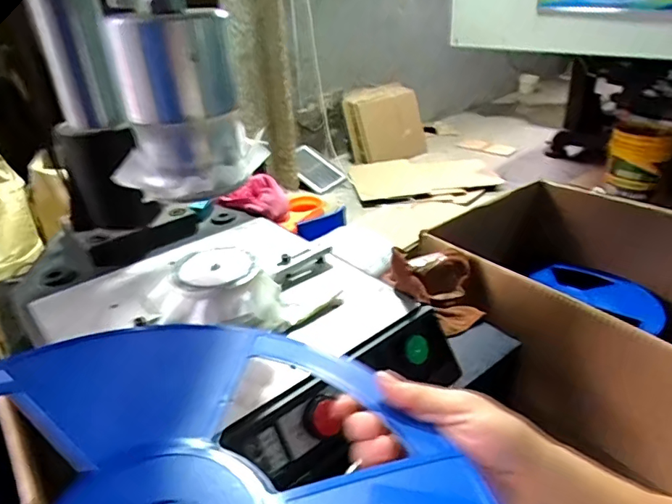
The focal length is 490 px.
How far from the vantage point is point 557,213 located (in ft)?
3.186

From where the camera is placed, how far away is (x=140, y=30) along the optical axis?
0.436 meters

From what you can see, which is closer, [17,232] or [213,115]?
[213,115]

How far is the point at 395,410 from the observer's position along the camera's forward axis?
0.303m

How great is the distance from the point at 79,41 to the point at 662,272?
1039 mm

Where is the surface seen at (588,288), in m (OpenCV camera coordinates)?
(0.491, 0.072, 0.933)

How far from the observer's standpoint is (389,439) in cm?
28.0

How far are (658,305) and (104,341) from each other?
92.9 centimetres

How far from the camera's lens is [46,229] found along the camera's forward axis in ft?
5.407

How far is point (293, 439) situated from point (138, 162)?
31.4 cm

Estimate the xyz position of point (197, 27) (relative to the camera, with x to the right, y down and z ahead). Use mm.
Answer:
(-125, -203, 443)

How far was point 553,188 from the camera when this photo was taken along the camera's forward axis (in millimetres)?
999

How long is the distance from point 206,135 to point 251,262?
6.67 inches

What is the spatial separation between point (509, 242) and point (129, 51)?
844mm

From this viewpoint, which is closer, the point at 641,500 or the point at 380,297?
the point at 641,500

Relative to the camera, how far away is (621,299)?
893mm

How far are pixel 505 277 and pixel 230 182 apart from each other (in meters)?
0.442

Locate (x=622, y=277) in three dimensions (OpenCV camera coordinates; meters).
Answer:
(0.566, 0.050, 0.948)

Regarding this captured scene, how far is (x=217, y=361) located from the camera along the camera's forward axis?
1.087 feet

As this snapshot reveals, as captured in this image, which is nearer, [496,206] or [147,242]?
[496,206]

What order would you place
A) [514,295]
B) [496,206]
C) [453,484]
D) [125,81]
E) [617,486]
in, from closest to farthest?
[453,484] → [617,486] → [125,81] → [514,295] → [496,206]

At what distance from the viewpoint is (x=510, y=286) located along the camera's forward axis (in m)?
0.715

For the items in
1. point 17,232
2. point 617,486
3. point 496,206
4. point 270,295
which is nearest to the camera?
point 617,486
